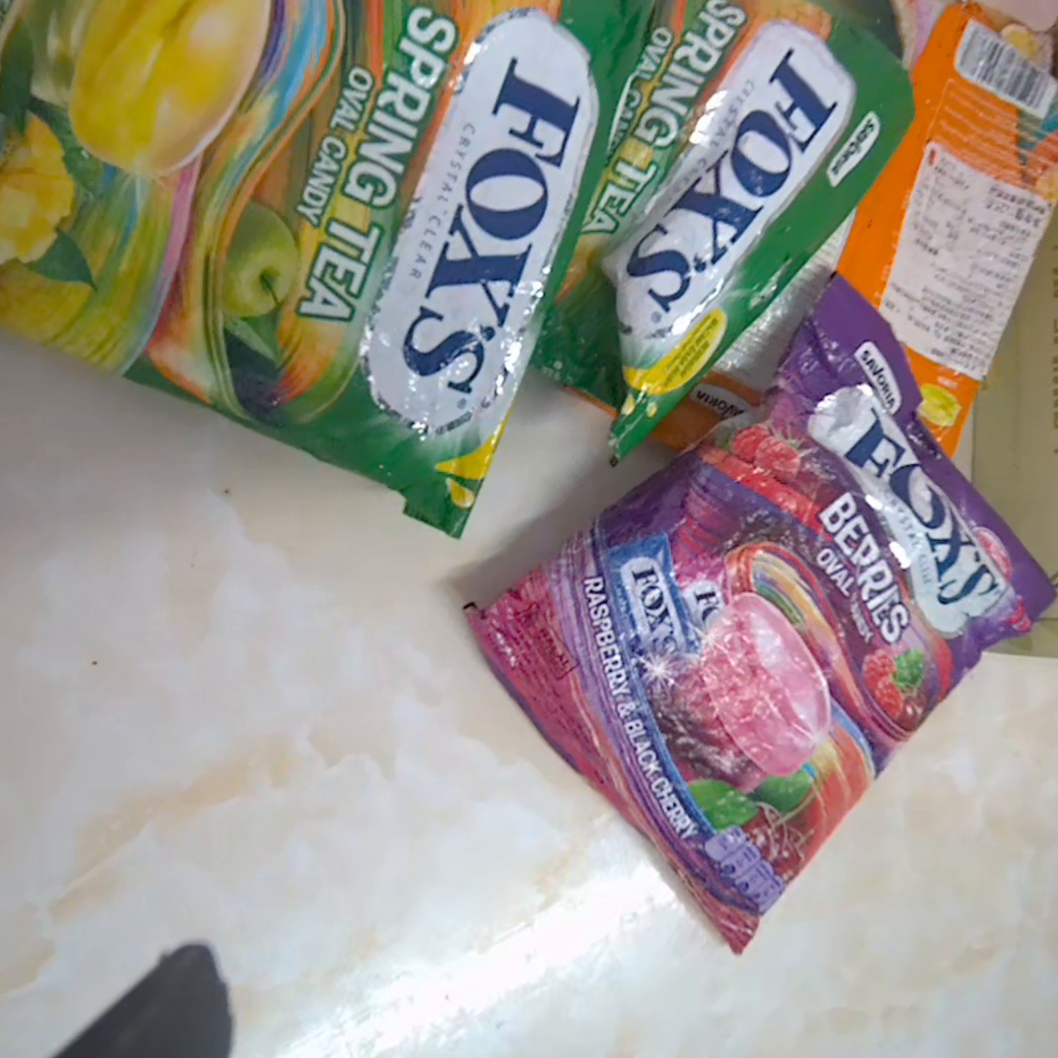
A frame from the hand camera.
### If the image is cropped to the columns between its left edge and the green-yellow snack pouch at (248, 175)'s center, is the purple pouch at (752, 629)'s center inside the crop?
no

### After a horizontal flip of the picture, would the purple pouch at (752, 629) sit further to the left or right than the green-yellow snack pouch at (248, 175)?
left

